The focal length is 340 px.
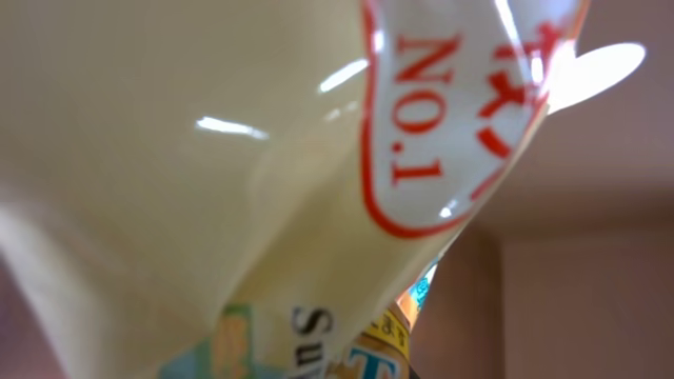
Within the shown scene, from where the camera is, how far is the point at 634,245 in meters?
0.893

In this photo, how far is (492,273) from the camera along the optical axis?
1041mm

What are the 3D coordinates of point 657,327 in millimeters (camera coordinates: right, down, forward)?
(755, 324, 799)

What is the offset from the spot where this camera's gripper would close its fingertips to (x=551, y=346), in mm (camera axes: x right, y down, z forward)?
(590, 397, 836)

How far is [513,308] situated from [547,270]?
156mm

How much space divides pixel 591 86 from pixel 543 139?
0.457 feet

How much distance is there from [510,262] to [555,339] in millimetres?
251

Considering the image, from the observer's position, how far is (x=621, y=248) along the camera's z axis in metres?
0.911

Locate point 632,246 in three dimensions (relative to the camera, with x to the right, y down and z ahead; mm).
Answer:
(782, 149, 896)

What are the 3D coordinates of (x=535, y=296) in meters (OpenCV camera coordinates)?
(0.593, 0.317, 1.014)

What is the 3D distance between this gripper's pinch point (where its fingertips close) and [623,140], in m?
0.720

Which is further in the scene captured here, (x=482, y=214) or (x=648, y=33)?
(x=482, y=214)

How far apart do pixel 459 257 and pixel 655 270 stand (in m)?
0.467

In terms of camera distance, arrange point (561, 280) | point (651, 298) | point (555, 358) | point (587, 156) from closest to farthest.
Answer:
point (587, 156) < point (651, 298) < point (555, 358) < point (561, 280)

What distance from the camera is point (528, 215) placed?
92.1 cm

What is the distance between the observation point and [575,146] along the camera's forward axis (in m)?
0.631

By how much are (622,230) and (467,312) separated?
0.471m

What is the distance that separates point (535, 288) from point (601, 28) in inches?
32.50

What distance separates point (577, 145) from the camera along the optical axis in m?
0.627

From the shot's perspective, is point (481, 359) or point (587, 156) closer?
point (587, 156)

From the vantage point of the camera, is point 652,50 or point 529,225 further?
point 529,225

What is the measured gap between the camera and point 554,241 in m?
1.038

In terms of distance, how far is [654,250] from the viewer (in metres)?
0.860

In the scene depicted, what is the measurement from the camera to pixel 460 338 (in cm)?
85.9

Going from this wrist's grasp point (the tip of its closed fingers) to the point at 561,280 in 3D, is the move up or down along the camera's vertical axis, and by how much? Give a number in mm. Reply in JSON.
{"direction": "down", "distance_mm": 228}

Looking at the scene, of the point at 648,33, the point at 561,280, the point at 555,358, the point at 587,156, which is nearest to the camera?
the point at 648,33
